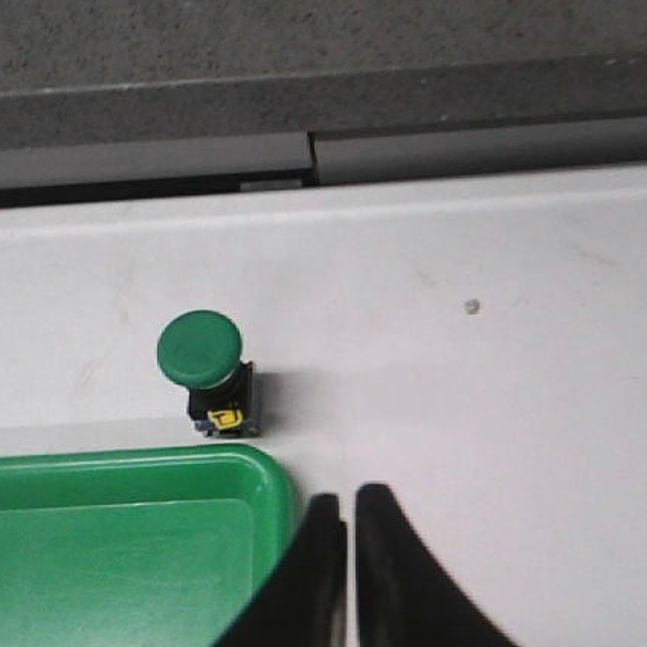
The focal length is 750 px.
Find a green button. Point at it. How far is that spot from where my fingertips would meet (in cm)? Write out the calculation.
Where the fingertips would meet: at (362, 547), depth ≈ 11.7 cm
Green button: at (200, 347), depth ≈ 33.2 cm
Forward = object depth − fingertip depth = 33.2 − 11.7 = 21.5 cm
Right of the fingertips ≈ -6.6 cm
Down from the fingertips ≈ -2.9 cm
Distance = √(forward² + right² + down²) = √(21.5² + (-6.6)² + (-2.9)²) = 22.7 cm
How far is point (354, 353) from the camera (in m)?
0.413
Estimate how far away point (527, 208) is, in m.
0.451
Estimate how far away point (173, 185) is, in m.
0.478
